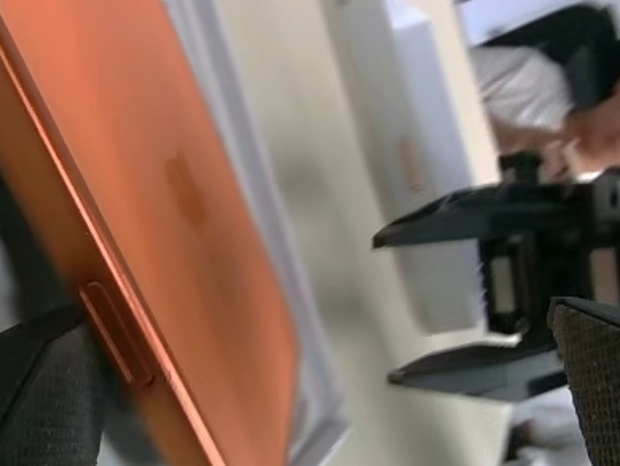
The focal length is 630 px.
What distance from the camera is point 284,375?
16.6 cm

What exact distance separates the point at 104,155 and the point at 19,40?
22 millimetres

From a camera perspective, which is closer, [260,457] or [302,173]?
[260,457]

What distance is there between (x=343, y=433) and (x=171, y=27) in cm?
14.7

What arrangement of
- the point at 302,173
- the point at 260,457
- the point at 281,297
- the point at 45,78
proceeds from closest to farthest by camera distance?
the point at 45,78 → the point at 260,457 → the point at 281,297 → the point at 302,173

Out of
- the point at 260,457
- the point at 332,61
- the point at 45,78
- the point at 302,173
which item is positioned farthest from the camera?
the point at 332,61

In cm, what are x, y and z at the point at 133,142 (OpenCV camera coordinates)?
(-3.2, -1.6, 11.4)

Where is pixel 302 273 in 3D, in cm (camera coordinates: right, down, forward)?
(-0.3, 1.5, 22.7)

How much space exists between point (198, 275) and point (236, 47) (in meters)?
0.129

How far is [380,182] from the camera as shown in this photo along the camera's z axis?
0.342 m

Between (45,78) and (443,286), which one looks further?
(443,286)

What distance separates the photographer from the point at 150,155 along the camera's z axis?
0.122 m

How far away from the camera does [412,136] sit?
34.6 centimetres

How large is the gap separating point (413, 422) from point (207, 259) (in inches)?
7.51

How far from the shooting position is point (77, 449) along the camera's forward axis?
79 millimetres

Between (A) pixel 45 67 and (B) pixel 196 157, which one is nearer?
(A) pixel 45 67

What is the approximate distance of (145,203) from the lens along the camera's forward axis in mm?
109

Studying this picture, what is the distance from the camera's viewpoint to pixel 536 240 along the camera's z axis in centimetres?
21.5

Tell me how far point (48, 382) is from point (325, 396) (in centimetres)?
16.0

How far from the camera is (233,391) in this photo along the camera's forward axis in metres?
0.122

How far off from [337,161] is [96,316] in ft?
0.711

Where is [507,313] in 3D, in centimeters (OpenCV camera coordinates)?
(7.0, 2.9, 22.5)

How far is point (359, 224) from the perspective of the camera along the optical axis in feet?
0.988
